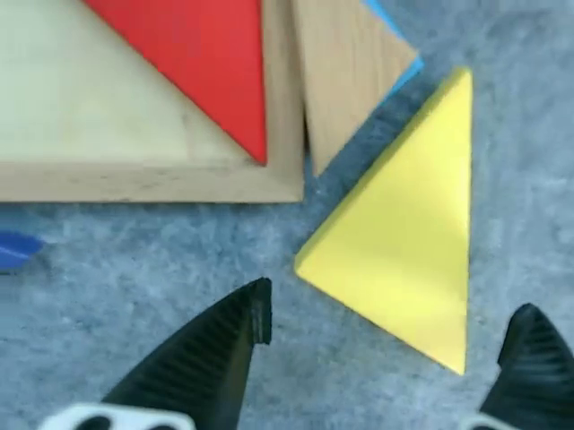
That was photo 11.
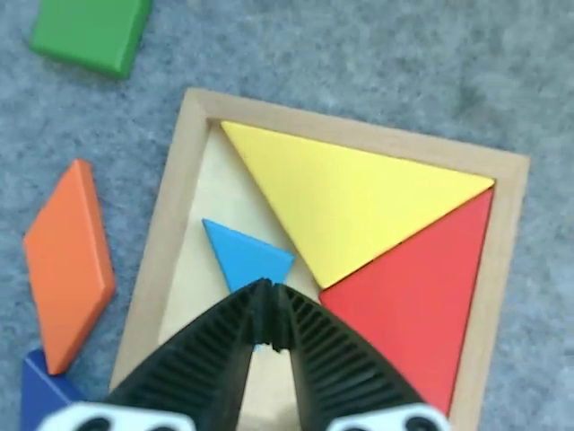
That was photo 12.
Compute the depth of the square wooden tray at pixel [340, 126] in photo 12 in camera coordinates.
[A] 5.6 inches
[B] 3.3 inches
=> [A]
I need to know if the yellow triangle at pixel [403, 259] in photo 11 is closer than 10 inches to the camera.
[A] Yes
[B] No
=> [A]
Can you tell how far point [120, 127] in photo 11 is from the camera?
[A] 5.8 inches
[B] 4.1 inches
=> [B]
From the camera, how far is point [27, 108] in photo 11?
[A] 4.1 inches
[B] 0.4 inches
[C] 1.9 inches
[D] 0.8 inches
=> [A]
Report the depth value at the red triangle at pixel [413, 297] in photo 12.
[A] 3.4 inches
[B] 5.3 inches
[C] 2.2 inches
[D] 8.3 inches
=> [B]
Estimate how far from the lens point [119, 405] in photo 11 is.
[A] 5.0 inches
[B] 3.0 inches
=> [B]
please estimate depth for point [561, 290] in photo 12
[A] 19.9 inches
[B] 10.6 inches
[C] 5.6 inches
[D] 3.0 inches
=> [C]
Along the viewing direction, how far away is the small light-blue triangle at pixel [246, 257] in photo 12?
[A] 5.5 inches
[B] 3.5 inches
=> [A]
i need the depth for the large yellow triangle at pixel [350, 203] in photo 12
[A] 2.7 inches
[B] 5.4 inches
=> [B]
